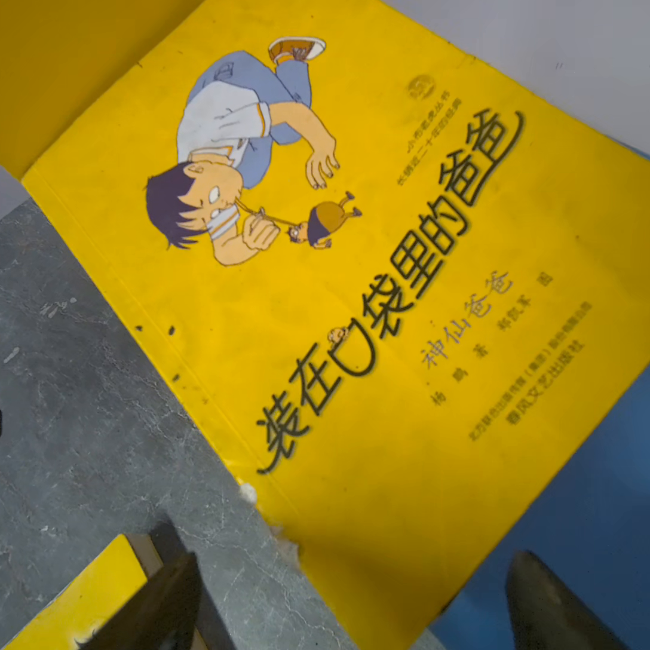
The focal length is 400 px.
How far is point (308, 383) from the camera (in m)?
0.116
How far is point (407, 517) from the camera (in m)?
0.101
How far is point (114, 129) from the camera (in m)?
0.161
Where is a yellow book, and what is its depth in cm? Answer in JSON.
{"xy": [399, 272], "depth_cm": 12.1}
